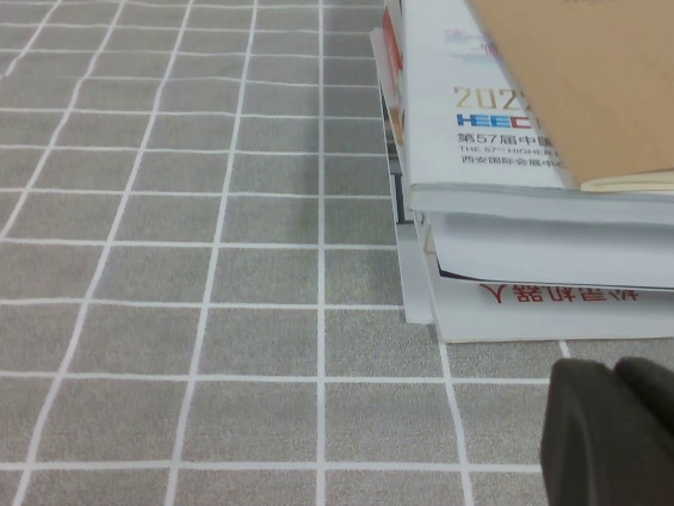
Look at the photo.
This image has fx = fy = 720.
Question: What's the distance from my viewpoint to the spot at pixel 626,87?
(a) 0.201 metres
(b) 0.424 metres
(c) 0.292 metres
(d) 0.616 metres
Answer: c

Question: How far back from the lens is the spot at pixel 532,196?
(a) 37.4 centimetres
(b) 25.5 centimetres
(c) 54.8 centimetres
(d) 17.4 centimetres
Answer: b

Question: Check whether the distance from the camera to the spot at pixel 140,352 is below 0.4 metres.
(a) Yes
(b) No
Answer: a

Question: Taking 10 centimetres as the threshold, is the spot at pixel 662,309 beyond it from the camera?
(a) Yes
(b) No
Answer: a

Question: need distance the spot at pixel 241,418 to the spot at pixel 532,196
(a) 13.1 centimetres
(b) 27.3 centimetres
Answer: a

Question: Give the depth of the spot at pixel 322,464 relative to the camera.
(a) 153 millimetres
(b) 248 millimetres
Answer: b

